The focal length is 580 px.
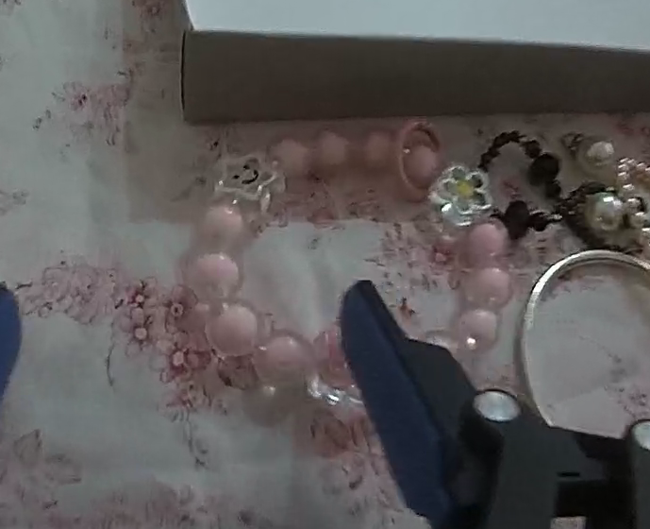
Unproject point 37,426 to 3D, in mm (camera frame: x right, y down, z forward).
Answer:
(-61, 39, 114)

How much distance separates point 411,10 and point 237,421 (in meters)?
0.157

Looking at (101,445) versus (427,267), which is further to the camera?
(427,267)

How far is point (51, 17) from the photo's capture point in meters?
0.166

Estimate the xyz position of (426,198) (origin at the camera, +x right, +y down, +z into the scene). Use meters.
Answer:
(0.029, -0.018, 0.163)

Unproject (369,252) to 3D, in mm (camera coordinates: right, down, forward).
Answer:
(12, -3, 153)

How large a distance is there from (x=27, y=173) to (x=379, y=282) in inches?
3.87

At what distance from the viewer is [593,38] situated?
0.222 metres

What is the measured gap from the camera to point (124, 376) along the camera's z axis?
12.4 cm

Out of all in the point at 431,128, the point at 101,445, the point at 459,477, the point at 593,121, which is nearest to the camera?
the point at 459,477

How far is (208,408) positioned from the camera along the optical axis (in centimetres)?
12.6

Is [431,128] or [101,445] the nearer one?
[101,445]

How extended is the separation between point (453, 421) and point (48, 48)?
0.527 ft

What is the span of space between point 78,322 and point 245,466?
0.168 ft

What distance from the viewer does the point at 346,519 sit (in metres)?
0.122

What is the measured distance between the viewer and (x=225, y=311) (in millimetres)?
130

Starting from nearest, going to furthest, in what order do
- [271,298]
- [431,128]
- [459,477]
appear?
[459,477] < [271,298] < [431,128]

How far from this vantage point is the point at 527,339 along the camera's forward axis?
15.1 centimetres

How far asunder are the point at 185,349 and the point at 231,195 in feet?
0.141

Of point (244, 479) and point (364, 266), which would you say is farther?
point (364, 266)

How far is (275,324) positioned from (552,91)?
12.0 centimetres

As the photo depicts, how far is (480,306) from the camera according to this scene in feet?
0.482

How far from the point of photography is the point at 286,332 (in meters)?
0.138
